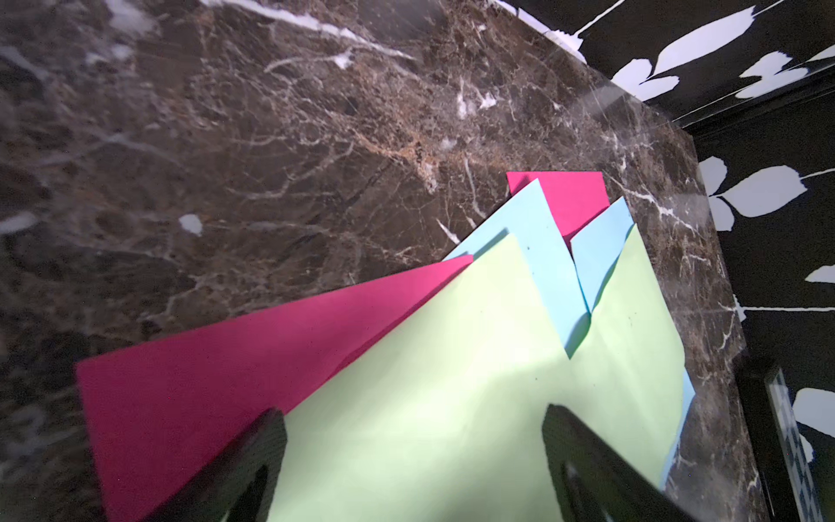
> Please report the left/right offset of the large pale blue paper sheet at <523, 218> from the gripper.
Right by 3.0 in
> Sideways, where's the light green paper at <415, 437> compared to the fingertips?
Right by 0.1 in
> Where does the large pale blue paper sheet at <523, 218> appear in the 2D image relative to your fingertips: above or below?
Above
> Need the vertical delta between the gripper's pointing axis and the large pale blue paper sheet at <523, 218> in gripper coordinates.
Up by 0.8 in
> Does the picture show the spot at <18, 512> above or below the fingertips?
Below
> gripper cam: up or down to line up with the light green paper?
Down
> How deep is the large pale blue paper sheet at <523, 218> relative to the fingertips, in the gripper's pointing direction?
~4.8 in
